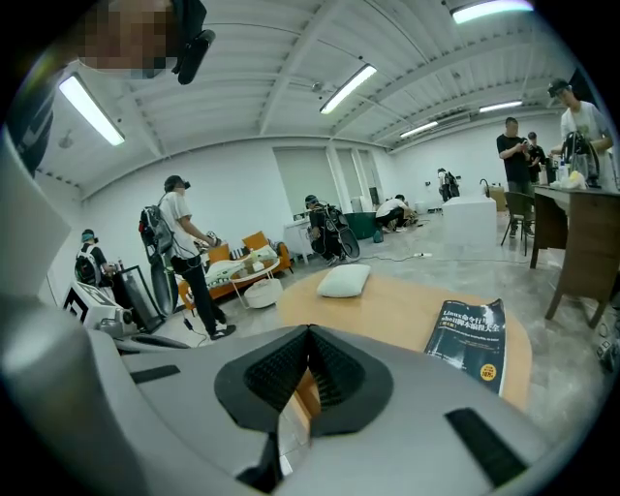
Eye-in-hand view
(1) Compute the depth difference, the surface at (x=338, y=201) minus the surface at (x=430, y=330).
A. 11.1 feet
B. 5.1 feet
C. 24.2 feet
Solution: A
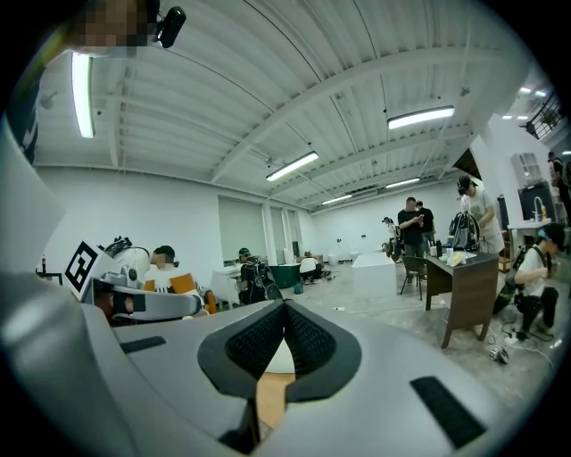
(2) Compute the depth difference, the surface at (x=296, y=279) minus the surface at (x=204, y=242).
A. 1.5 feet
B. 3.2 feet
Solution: B
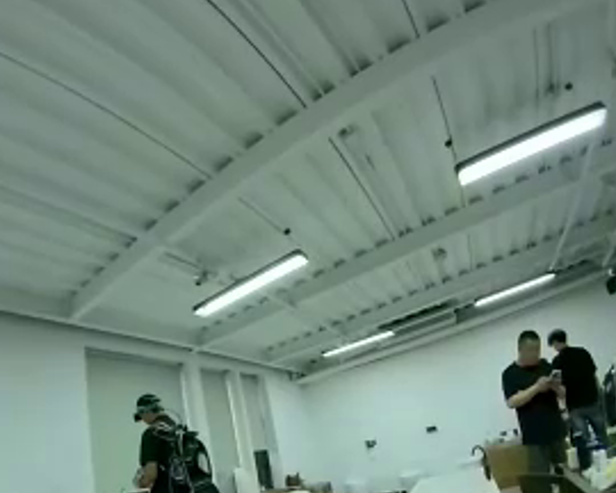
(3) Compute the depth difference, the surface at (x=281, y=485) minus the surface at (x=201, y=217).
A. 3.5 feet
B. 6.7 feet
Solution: B
